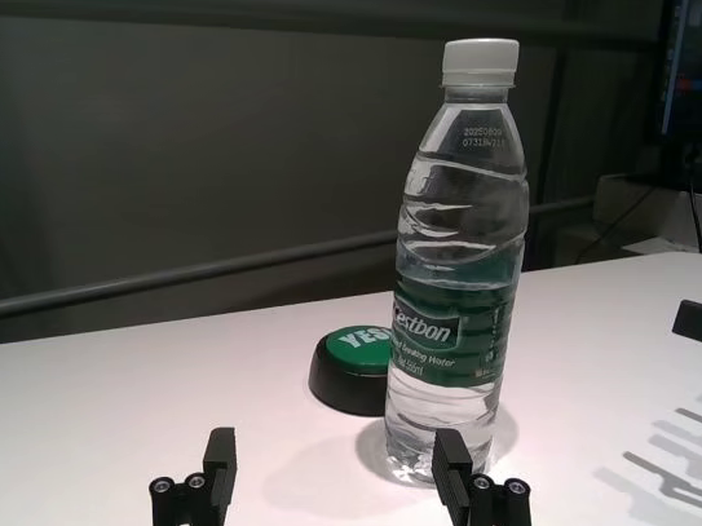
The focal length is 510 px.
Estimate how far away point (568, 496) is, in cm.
28.8
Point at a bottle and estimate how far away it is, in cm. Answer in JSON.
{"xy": [463, 215], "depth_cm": 23.6}
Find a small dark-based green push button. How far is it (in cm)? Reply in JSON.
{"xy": [348, 370], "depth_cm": 34.6}
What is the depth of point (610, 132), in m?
1.12
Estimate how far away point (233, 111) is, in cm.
79.1
